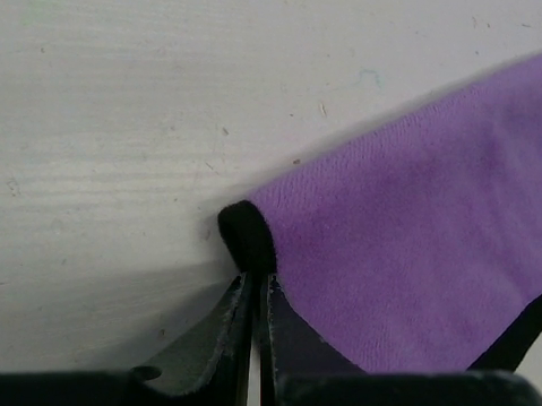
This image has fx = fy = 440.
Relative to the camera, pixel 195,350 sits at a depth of 3.3 in.
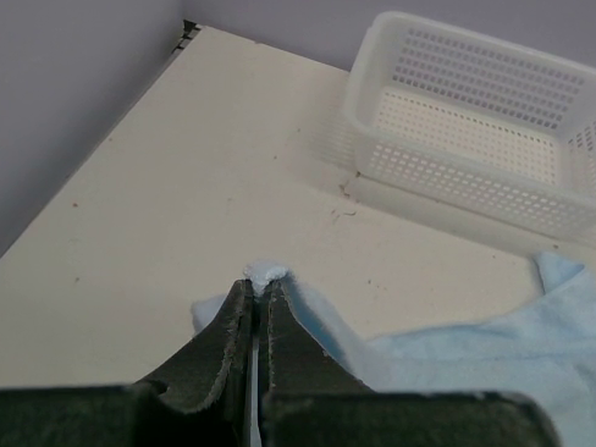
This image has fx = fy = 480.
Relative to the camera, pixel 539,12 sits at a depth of 23.6 in.
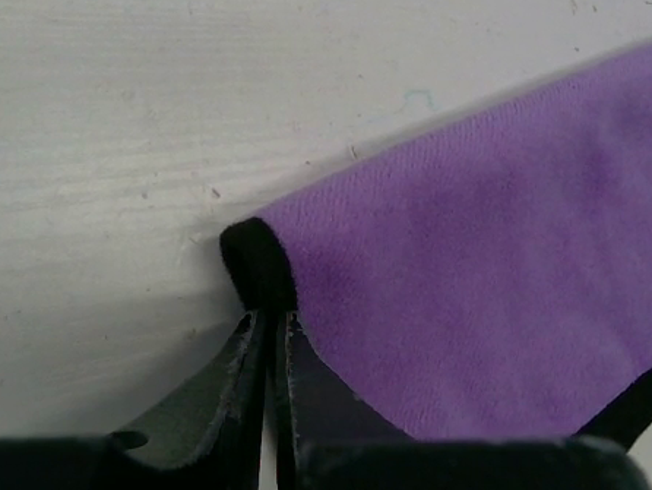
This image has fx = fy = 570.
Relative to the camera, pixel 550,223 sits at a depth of 8.5 in.
